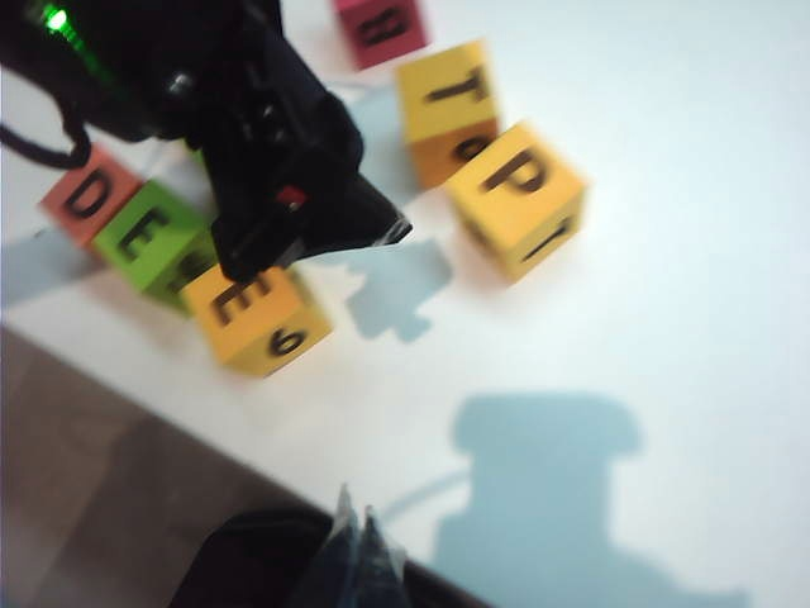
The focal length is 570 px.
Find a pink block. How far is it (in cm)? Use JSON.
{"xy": [384, 31], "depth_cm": 35.7}
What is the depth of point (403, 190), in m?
0.351
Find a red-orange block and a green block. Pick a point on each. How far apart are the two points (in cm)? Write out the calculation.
Red-orange block: at (85, 199), depth ≈ 33.9 cm
Green block: at (156, 241), depth ≈ 32.0 cm
Offset in the image plane ≈ 5.6 cm
Depth offset = 33.9 − 32.0 = 1.9 cm
Total distance = √(offset in the image plane² + depth offset²) = √(5.6² + 1.9²) = 5.9 cm
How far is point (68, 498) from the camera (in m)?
1.217
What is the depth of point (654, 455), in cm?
27.8
